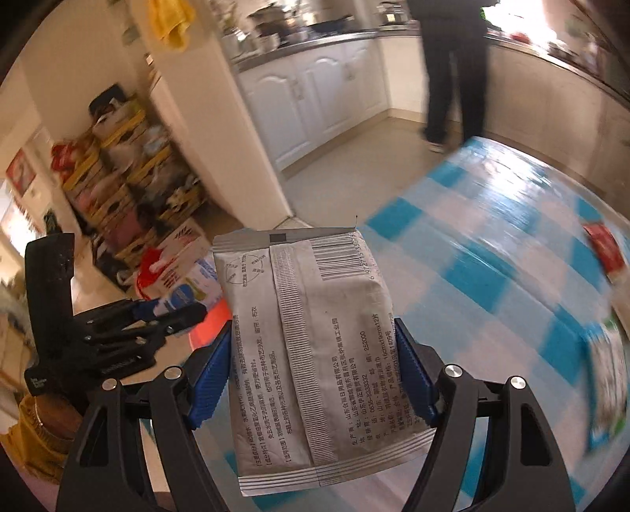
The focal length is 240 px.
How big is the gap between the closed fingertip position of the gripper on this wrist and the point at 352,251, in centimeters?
4.6

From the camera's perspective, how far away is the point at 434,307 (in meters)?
0.170

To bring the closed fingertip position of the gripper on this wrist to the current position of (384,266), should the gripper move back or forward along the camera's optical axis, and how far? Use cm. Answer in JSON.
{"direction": "forward", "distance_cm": 7.6}

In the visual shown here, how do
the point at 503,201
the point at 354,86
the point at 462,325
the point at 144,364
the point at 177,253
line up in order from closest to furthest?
the point at 144,364 → the point at 462,325 → the point at 503,201 → the point at 177,253 → the point at 354,86

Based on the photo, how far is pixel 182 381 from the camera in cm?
6.5

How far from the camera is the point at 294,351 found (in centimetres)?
9.8

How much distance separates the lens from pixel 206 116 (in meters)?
0.688

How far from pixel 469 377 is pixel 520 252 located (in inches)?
7.36

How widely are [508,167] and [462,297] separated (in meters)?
0.245

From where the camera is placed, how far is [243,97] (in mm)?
719

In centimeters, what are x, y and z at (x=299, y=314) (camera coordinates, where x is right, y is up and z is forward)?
(-0.8, -2.4, 10.7)

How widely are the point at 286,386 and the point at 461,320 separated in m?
0.140

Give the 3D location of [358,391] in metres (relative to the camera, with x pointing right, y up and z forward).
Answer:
(0.018, -0.056, 0.092)

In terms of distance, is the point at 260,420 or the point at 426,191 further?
the point at 426,191

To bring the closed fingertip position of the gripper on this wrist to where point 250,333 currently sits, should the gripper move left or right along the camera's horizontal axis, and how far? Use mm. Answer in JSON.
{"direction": "left", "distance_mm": 30}

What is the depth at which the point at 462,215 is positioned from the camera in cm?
21.8

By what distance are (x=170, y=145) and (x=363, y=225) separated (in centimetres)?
125.6

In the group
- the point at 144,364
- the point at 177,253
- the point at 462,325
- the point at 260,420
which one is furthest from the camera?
the point at 177,253

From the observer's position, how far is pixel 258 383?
0.092 meters

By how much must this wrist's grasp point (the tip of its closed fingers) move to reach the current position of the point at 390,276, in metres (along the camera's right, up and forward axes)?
(0.061, 0.024, 0.069)

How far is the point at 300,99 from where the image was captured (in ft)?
3.780

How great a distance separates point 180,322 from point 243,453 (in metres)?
0.119

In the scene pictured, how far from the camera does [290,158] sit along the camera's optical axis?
1353 mm

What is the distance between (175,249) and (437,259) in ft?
4.033

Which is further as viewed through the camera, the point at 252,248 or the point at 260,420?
the point at 252,248

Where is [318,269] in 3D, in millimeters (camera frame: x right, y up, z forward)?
(1, -4, 122)
